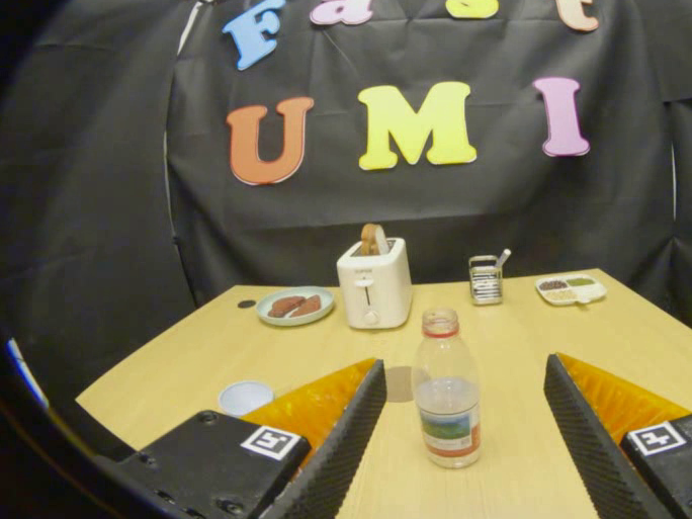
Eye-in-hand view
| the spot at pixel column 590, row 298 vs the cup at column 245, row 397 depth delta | 7.4 in |
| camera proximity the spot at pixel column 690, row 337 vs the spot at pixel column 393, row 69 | The spot at pixel column 690, row 337 |
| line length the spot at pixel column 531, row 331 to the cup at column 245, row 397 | 19.1 in |
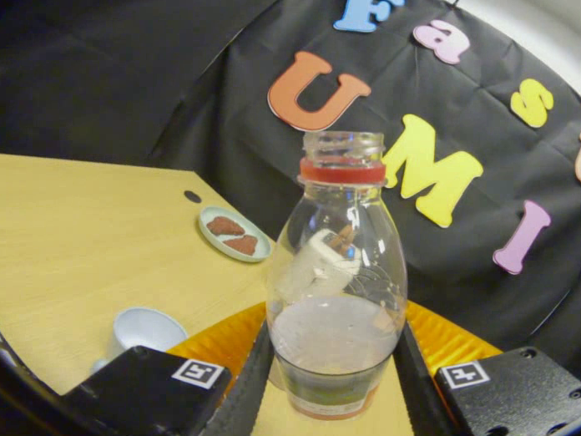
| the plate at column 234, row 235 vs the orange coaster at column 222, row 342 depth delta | 22.3 in |
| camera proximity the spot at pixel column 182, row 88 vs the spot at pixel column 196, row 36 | The spot at pixel column 196, row 36 |
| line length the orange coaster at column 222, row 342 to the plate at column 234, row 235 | 22.7 in |
